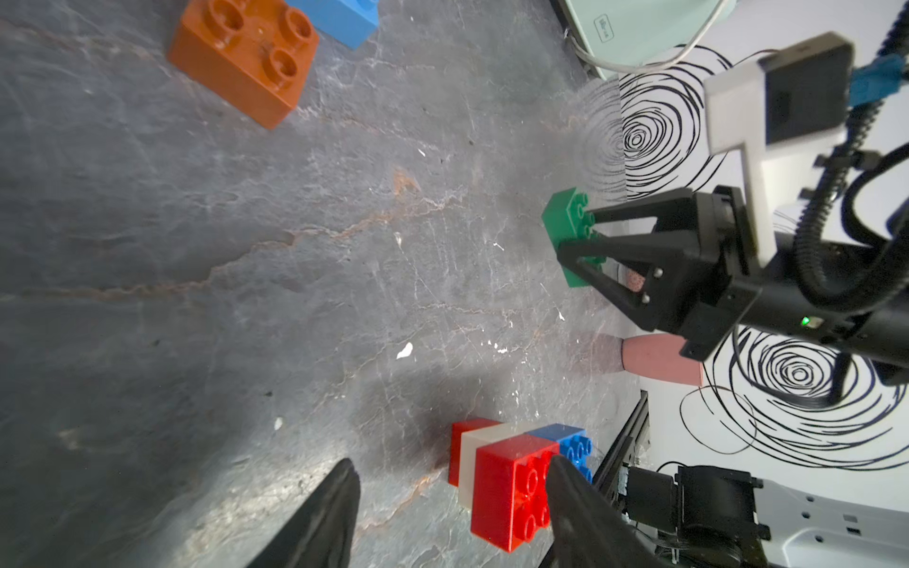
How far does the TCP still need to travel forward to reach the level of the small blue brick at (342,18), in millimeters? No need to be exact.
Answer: That'd be 102 millimetres.
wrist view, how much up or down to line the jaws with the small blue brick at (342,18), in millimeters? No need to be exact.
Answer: Shift 122 millimetres up to line up.
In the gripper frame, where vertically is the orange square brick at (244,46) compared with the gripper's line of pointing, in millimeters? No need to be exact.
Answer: 106 millimetres up.
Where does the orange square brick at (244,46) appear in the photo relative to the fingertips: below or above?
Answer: In the photo, the orange square brick at (244,46) is above the fingertips.
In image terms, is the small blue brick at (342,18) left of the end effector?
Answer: Yes
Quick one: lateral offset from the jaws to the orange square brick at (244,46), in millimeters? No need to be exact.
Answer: About 62 millimetres left.
